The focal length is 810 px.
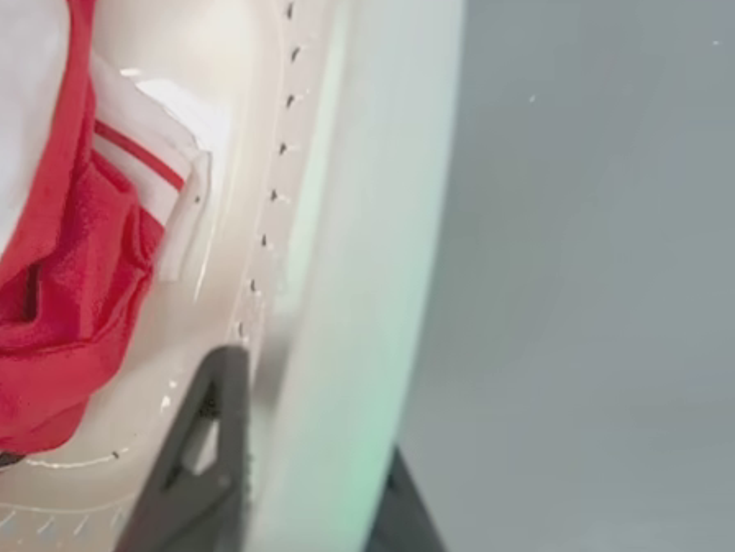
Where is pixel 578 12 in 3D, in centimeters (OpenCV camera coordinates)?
(6.2, -7.9, 26.0)

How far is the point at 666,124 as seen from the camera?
0.866 feet

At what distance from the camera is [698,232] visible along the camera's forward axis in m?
0.269

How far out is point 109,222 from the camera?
0.224m

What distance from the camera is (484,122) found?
26.5cm

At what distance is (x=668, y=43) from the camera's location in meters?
0.261

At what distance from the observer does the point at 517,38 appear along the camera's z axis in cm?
26.2

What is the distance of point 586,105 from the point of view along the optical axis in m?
0.264

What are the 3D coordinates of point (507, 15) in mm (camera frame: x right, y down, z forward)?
(41, -79, 260)

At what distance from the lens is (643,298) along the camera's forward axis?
0.274m

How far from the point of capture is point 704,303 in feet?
0.895
